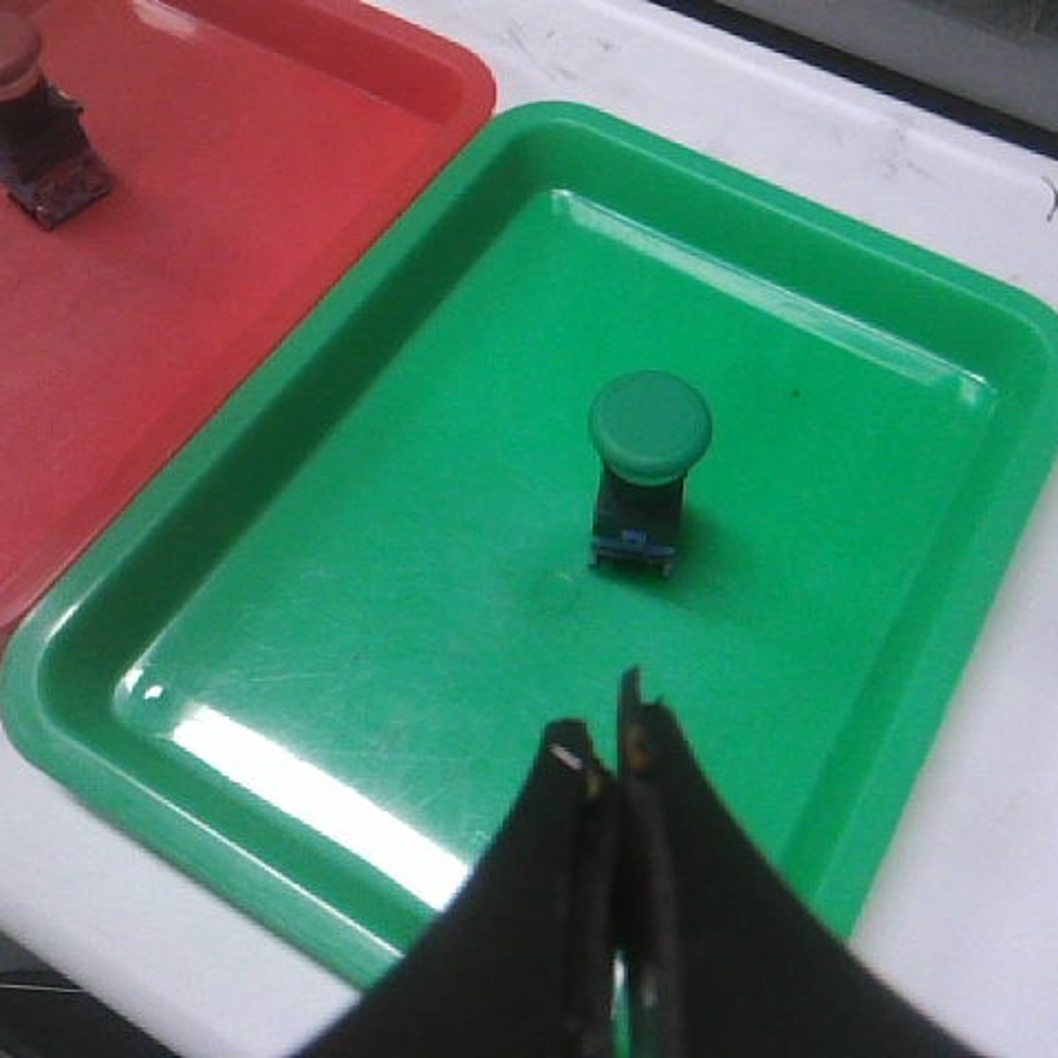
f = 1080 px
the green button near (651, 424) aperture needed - 3.6 cm
